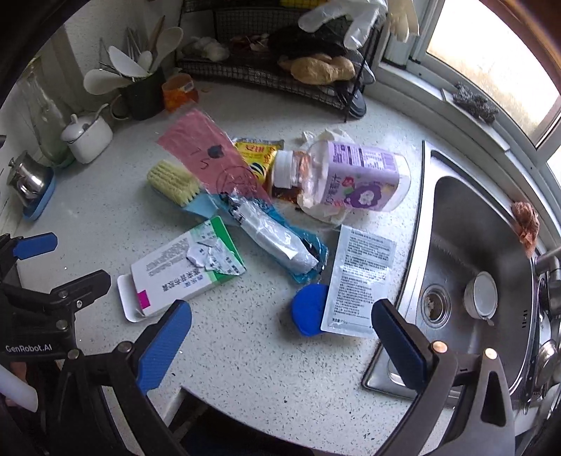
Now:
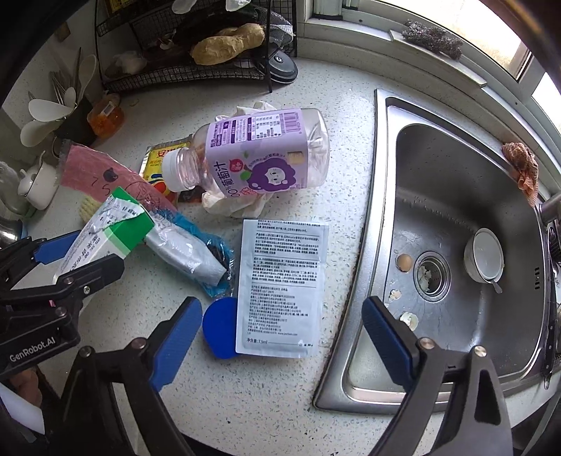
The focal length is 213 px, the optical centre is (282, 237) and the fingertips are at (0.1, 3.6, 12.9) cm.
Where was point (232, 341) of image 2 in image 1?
[319, 320]
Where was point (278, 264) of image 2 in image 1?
[362, 263]
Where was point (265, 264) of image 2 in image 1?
[353, 261]
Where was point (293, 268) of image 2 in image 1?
[372, 268]
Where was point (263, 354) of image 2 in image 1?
[341, 332]
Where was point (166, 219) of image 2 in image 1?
[260, 208]
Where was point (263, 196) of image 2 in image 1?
[346, 210]
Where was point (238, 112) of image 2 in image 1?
[325, 133]
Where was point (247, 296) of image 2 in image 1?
[337, 283]
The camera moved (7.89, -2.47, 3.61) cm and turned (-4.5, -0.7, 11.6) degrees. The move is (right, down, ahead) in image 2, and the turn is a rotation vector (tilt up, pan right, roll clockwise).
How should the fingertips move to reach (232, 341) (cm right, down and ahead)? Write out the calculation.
In image 1: (319, 320)
Lens distortion: too large to triangulate
Estimated depth ≈ 13.5 cm
Right of the camera ≈ -3.5 cm
Down from the camera ≈ 7.4 cm
Offset = (right, down, depth) - fingertips = (-3.5, 7.4, 13.5) - (0.1, 3.6, 12.9) = (-3.6, 3.8, 0.6) cm
Between the fingers? no
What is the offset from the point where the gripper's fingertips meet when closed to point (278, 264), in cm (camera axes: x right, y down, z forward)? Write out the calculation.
In image 1: (362, 263)
Lens distortion: small
With the camera's turn undone = (362, 263) rotated by (4.5, 0.7, -11.6) degrees = (367, 229)
Disparity in x = 367 - 278 = 89 px
Pixels from centre = 367 - 282 = 85 px
Depth = (focal length * move right - pixels from centre * move ahead) / disparity = (213 * 7.89 - 85 * 3.61) / 89 = (1680.57 - 306.85) / 89 = 1373.72 / 89 = 15.4 cm
Right of the camera = (x - centre x) * depth / focal length = (278 - 282) * 15.4 / 213 = -0.3 cm
Down from the camera = (y - centre y) * depth / focal length = (264 - 237) * 15.4 / 213 = 2.0 cm
Offset = (right, down, depth) - fingertips = (-0.3, 2.0, 15.4) - (0.1, 3.6, 12.9) = (-0.4, -1.6, 2.5) cm
Between the fingers? no
